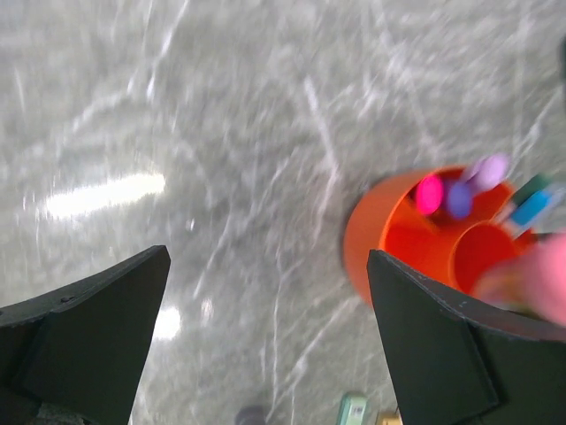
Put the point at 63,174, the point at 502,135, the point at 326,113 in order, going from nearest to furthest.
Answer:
1. the point at 63,174
2. the point at 326,113
3. the point at 502,135

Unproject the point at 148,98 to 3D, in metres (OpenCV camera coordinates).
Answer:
(-0.113, -0.098, 0.290)

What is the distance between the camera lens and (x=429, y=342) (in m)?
0.088

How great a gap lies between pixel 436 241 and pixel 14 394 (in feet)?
0.840

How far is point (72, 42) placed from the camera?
0.891ft

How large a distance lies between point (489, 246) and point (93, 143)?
33.0cm

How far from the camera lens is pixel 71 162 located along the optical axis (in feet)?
0.915

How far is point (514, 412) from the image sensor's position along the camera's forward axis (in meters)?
0.060

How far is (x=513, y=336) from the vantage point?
5.9 cm

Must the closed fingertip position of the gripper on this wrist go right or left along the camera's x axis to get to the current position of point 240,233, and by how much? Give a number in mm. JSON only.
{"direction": "left", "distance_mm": 33}

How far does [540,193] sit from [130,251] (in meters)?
0.336

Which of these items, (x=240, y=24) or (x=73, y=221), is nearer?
(x=73, y=221)

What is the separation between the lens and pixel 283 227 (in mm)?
333

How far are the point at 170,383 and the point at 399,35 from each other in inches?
15.95

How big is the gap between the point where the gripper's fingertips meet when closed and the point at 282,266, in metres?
0.190

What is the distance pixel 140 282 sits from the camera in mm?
120

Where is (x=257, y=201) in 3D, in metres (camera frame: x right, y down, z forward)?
(-0.022, -0.012, 0.324)

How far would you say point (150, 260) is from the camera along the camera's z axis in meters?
0.129

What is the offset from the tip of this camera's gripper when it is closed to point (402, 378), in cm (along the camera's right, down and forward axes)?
(4.4, 3.3, -4.2)

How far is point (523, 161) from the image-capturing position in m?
0.407

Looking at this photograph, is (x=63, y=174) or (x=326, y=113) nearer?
(x=63, y=174)

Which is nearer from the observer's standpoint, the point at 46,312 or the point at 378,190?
the point at 46,312

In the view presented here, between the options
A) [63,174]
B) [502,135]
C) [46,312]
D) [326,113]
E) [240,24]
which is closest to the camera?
[46,312]

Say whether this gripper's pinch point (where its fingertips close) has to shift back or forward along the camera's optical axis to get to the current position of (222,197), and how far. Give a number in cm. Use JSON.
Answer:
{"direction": "forward", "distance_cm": 16.6}

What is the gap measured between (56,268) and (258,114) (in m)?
0.217

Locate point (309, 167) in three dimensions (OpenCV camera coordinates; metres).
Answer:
(0.026, -0.045, 0.335)

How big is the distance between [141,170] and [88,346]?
0.228 m
